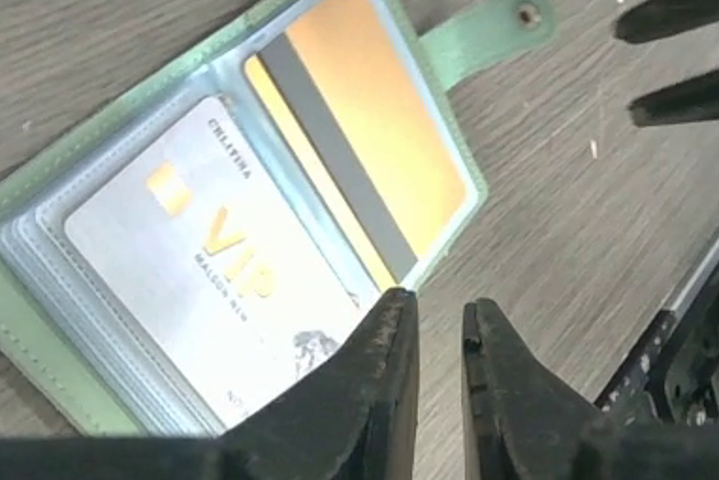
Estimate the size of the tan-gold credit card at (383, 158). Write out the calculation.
Physical size ~ 8.7 cm
Edges: (297, 19), (438, 247)
Size in pixels = sqrt((438 - 297)**2 + (247 - 19)**2) = 268 px
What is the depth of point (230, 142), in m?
0.207
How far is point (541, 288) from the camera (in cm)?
33.2
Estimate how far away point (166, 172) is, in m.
0.190
